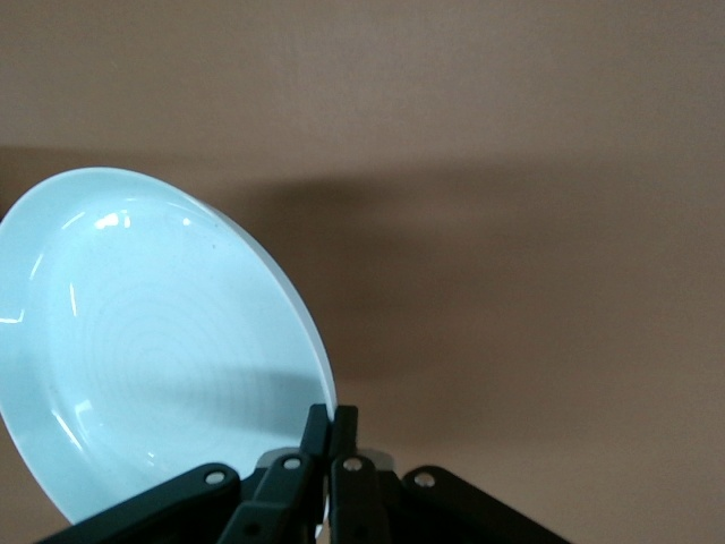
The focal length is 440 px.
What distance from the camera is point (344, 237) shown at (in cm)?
39.8

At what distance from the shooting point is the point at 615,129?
35.3 cm

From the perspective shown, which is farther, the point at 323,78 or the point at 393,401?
the point at 393,401

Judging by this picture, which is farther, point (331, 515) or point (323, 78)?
point (323, 78)

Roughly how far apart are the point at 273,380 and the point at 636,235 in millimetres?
348

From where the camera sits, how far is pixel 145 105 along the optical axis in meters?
0.370

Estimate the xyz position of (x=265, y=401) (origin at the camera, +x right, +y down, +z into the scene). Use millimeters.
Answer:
(-43, 55, 188)

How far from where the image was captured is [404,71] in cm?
34.8

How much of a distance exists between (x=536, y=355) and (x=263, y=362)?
32.4cm

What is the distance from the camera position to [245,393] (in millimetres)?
192

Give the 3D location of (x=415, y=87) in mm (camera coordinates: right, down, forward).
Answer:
(40, -150, 352)

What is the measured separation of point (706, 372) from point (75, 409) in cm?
51.9

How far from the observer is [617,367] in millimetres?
426

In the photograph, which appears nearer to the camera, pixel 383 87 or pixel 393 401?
pixel 383 87

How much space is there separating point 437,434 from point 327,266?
0.714 feet

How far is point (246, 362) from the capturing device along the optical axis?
187 mm

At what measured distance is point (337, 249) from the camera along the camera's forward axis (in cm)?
40.3

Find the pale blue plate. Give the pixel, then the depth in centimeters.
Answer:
(147, 339), 20.3 centimeters
